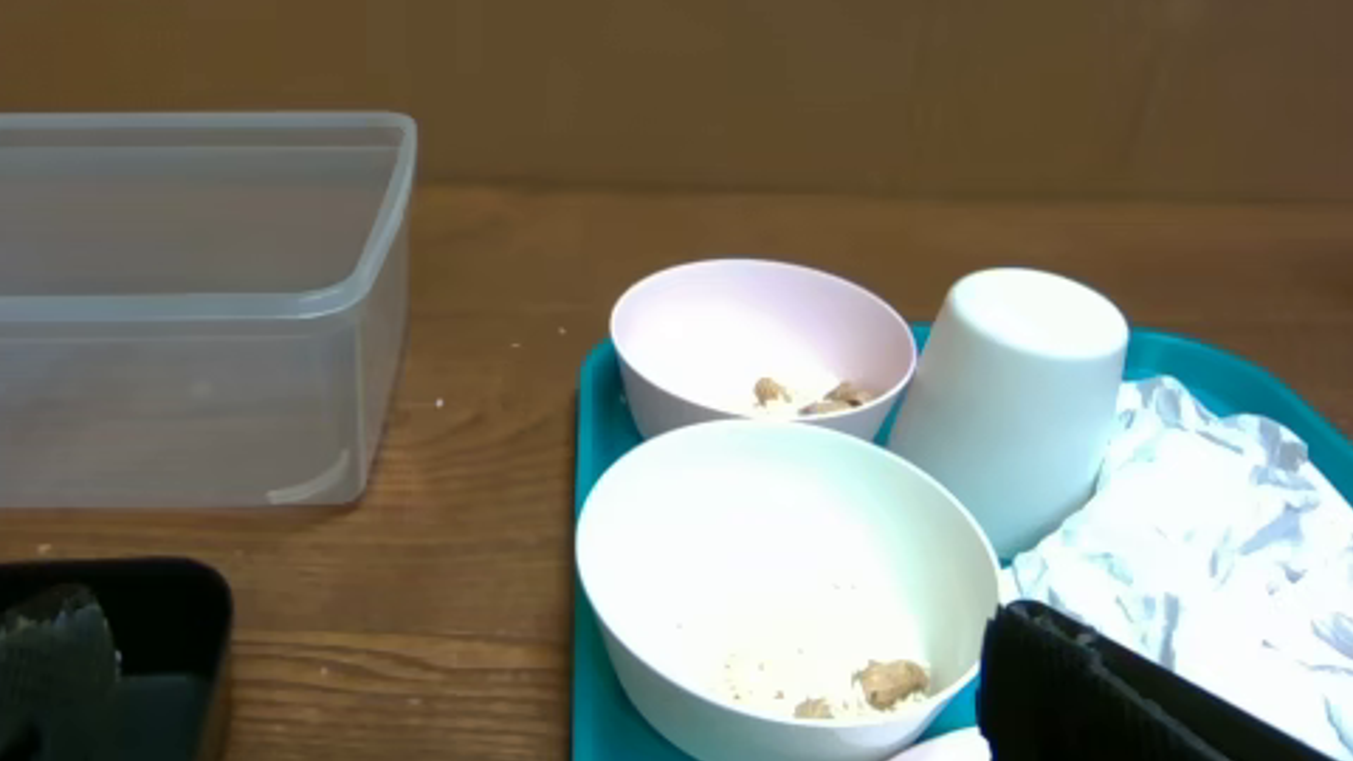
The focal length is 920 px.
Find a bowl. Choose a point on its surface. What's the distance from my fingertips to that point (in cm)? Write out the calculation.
Where the fingertips would meet: pixel (542, 636), depth ≈ 9.5 cm
Bowl: pixel (751, 517), depth ≈ 30.3 cm
Forward = object depth − fingertip depth = 30.3 − 9.5 = 20.8 cm
Right of the fingertips ≈ 6.7 cm
Down from the fingertips ≈ 3.4 cm
Straight-line distance = √(forward² + right² + down²) = √(20.8² + 6.7² + 3.4²) = 22.1 cm
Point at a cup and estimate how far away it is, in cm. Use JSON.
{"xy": [1007, 412], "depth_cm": 30.2}
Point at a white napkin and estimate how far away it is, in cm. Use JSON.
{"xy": [1207, 562], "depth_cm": 27.7}
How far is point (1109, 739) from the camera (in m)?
0.075
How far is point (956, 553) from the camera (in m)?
0.267
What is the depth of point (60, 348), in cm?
30.2
